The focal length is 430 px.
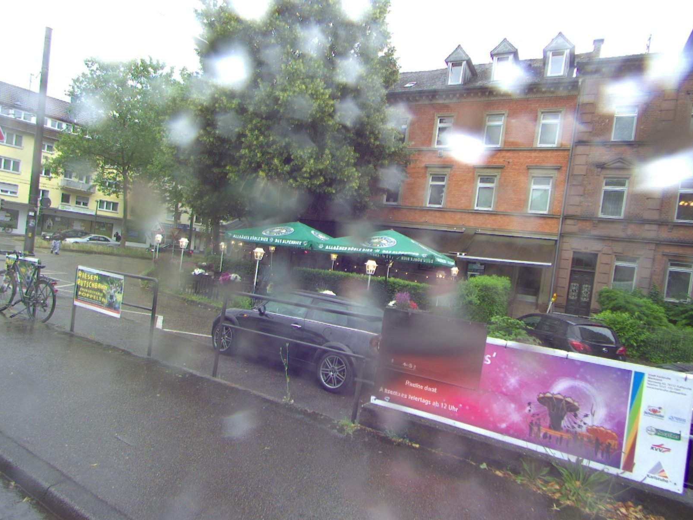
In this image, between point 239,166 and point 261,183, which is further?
point 239,166

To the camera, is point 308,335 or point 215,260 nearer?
point 308,335

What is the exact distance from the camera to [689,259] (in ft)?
67.0

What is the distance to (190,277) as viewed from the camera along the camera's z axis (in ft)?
58.3

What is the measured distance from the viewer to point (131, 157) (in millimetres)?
36027

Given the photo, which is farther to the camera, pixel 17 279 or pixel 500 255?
pixel 500 255

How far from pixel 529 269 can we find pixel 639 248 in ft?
16.5

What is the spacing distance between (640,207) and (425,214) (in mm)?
10505

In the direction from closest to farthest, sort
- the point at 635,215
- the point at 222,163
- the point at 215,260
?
the point at 222,163 → the point at 635,215 → the point at 215,260

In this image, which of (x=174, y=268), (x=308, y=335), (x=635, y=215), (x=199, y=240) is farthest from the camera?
(x=199, y=240)

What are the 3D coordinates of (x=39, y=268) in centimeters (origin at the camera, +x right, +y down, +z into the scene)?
(-524, 14, 704)

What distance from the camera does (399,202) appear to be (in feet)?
87.8

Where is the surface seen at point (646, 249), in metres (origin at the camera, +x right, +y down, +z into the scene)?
(14.26, -0.46, 21.05)

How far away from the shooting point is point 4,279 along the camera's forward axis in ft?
23.9

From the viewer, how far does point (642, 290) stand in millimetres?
21042

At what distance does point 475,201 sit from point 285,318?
65.5ft

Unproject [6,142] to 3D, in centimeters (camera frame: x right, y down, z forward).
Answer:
(-341, -113, 416)

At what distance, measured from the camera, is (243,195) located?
752 inches

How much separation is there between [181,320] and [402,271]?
1705 cm

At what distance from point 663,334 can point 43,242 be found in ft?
123

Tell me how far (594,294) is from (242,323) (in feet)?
66.3

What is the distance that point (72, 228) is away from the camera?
5537cm

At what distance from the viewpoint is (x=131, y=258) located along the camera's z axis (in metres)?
35.1
